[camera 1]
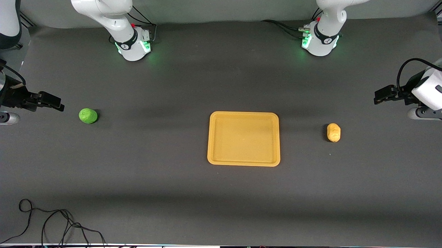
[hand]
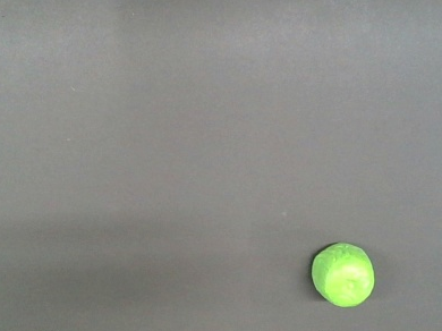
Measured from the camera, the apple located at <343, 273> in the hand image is 51.3 centimeters away.
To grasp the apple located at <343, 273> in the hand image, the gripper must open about 7.6 centimeters.
